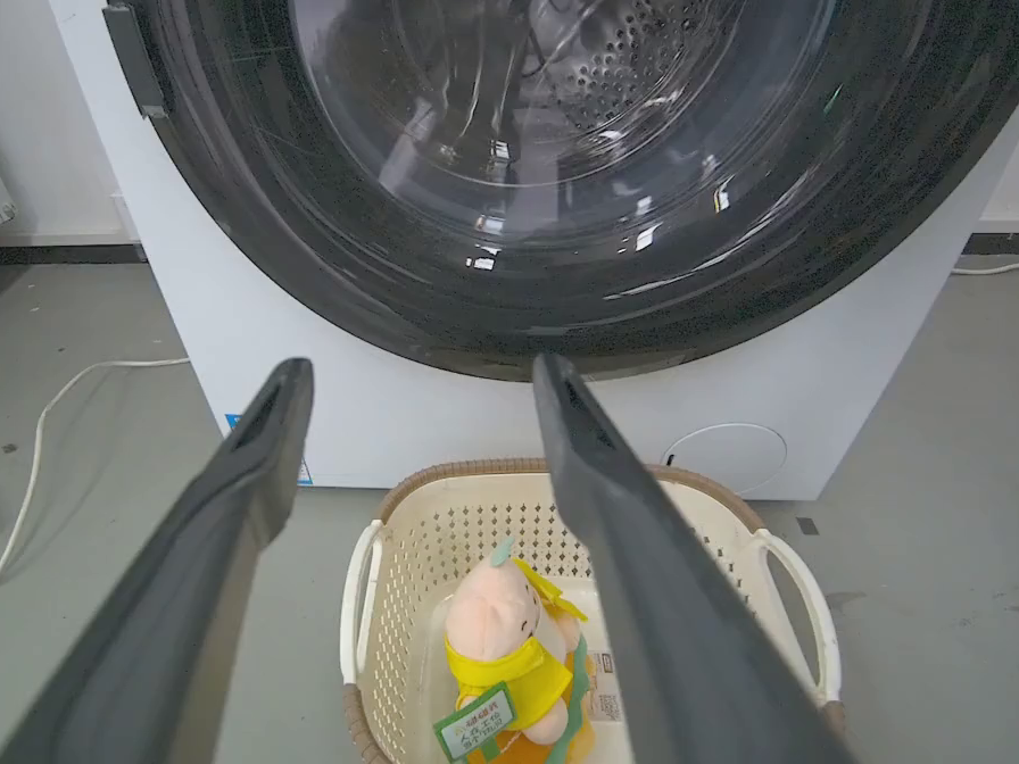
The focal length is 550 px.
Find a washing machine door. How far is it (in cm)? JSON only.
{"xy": [259, 196], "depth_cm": 36.1}
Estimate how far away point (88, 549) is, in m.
0.610
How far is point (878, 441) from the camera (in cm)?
63.7
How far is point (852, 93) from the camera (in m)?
0.292
